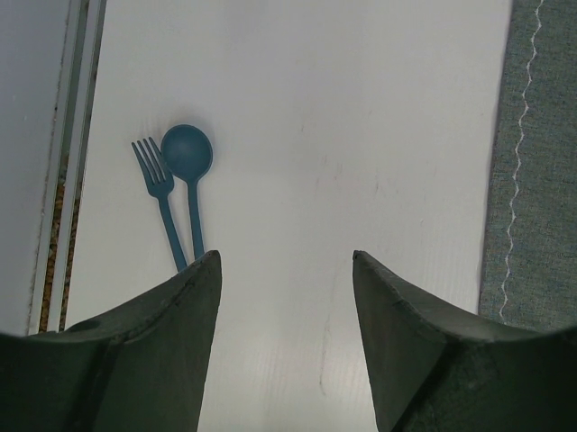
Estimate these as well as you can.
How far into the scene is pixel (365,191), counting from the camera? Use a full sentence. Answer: The depth of pixel (365,191) is 29.3 centimetres.
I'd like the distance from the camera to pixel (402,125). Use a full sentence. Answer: The estimated depth of pixel (402,125) from the camera is 29.2 centimetres.
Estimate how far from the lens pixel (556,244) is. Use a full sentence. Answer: The depth at pixel (556,244) is 28.7 centimetres.
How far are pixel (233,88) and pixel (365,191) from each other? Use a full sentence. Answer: In the real scene, pixel (233,88) and pixel (365,191) are separated by 14.1 centimetres, point to point.
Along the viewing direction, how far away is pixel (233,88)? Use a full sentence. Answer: Judging by eye, pixel (233,88) is 29.7 centimetres from the camera.
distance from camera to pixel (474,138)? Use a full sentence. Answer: In this image, the depth of pixel (474,138) is roughly 29.0 centimetres.
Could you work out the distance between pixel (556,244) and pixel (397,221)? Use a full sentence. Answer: The distance from pixel (556,244) to pixel (397,221) is 13.3 centimetres.
